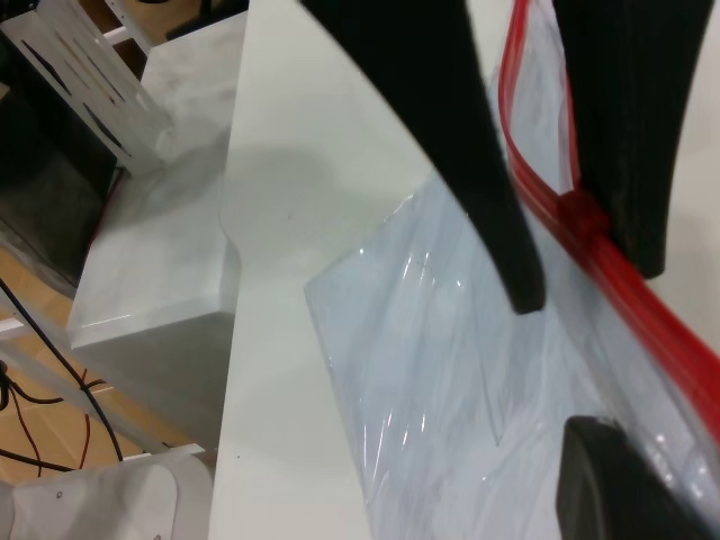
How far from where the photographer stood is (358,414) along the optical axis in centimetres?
35.5

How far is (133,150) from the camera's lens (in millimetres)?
1317

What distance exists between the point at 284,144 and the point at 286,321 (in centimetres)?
16.3

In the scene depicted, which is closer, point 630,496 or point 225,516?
point 630,496

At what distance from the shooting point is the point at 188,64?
1.51 meters

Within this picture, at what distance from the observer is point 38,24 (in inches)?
43.53

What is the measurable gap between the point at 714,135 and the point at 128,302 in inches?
35.85

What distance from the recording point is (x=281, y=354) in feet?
1.32

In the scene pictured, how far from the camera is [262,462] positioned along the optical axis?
0.36 metres

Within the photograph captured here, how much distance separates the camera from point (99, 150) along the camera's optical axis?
4.263 ft

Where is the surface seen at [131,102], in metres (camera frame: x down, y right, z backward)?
(-0.332, -0.427, -1.323)

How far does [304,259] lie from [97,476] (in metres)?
0.47

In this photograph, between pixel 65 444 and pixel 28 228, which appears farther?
pixel 65 444

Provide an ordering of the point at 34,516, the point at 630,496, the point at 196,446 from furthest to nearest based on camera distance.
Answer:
the point at 196,446
the point at 34,516
the point at 630,496

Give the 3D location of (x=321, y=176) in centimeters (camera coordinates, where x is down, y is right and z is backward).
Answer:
(-7.0, -2.3, -47.7)

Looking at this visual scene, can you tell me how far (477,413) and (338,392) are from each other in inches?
3.32

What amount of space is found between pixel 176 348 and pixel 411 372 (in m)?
0.78

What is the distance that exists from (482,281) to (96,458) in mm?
1361

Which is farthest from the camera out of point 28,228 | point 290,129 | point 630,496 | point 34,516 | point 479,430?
point 28,228

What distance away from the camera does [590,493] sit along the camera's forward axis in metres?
0.10

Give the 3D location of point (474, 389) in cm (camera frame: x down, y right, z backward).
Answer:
(5.4, 5.7, -32.3)

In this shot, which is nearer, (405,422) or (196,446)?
(405,422)

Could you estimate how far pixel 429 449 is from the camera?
321 mm
